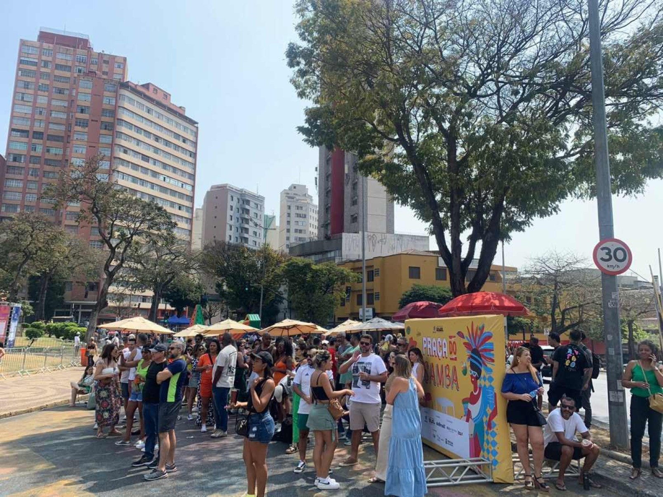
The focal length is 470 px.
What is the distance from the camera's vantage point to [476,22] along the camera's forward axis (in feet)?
40.7

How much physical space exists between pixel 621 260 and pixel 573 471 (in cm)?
337

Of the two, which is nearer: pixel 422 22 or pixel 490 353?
pixel 490 353

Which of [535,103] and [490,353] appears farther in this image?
[535,103]

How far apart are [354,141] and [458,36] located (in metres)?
4.04

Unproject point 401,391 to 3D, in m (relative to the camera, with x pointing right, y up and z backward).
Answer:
(0.82, -1.67, -5.50)

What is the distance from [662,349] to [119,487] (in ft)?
27.0

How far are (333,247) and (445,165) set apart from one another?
4319 centimetres

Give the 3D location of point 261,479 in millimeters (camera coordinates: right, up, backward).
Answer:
(-773, -2562, -5203)

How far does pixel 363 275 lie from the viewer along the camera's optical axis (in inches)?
1003

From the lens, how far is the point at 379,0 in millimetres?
13188

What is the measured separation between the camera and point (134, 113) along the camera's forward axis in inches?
3031

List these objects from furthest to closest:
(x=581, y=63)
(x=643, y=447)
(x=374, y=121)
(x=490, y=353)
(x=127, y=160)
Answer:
(x=127, y=160) → (x=374, y=121) → (x=581, y=63) → (x=643, y=447) → (x=490, y=353)

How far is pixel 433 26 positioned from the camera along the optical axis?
41.5ft

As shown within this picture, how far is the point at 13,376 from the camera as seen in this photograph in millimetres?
17812

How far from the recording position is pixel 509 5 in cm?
1202

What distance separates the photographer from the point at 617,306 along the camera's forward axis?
306 inches

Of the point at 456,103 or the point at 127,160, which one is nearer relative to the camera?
the point at 456,103

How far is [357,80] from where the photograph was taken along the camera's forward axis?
1305 cm

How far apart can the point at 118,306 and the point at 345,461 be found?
59.9 metres

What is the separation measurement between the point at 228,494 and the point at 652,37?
13.3m

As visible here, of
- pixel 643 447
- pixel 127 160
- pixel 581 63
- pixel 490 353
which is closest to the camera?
pixel 490 353

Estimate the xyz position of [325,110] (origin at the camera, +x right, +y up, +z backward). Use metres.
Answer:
(-0.18, 4.25, -14.49)
